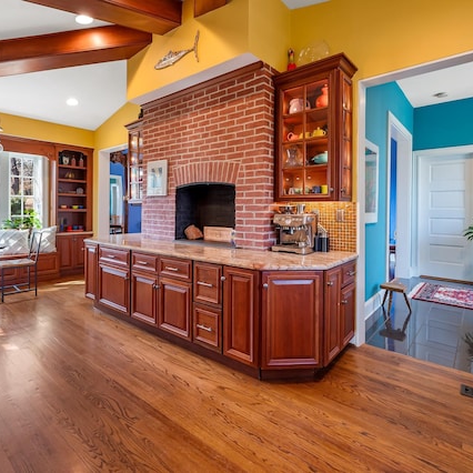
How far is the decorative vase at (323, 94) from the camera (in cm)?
289.8
